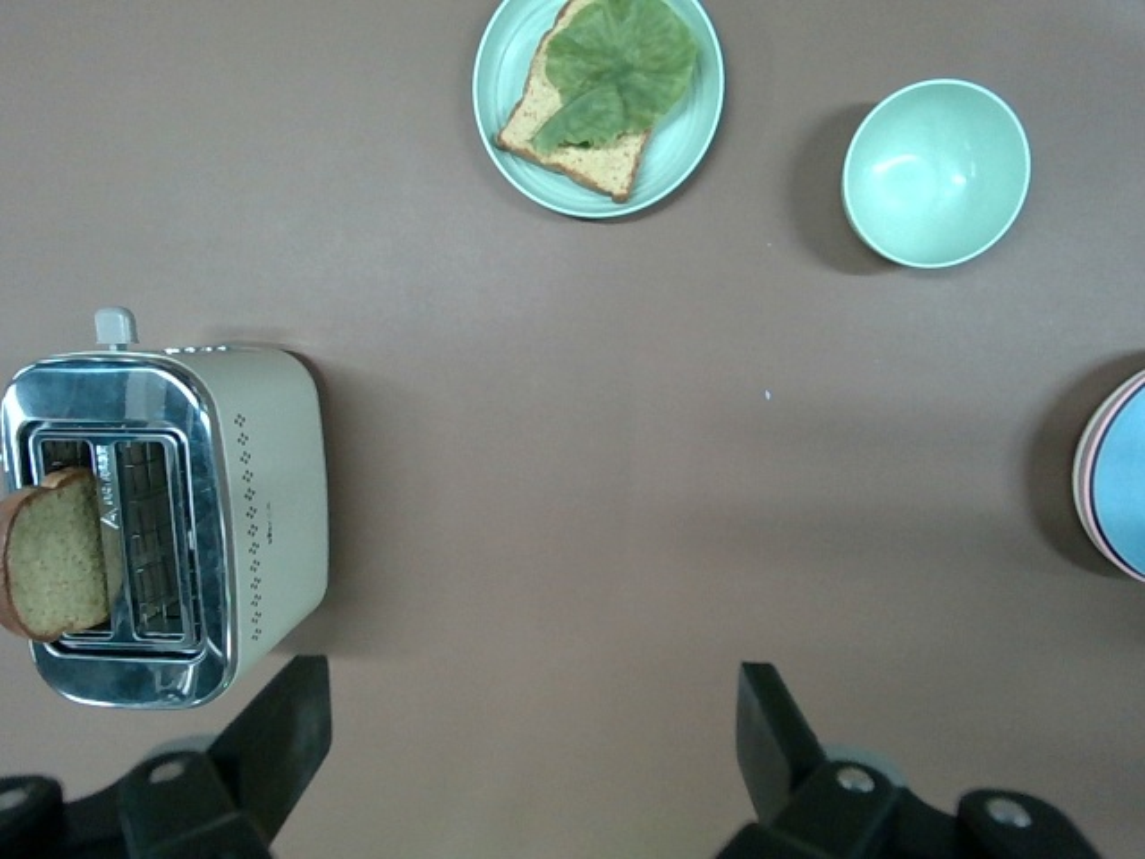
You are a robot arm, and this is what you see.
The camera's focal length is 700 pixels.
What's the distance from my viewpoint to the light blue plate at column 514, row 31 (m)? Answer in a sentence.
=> The range from the camera to the light blue plate at column 514, row 31 is 0.552 m.
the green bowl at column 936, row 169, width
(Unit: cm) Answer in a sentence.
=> The true width of the green bowl at column 936, row 169 is 13.3 cm.
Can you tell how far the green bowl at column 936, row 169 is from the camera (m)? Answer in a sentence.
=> The camera is separated from the green bowl at column 936, row 169 by 0.546 m.
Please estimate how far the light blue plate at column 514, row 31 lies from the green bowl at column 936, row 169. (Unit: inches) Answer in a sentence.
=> The distance of the light blue plate at column 514, row 31 from the green bowl at column 936, row 169 is about 13.9 in.
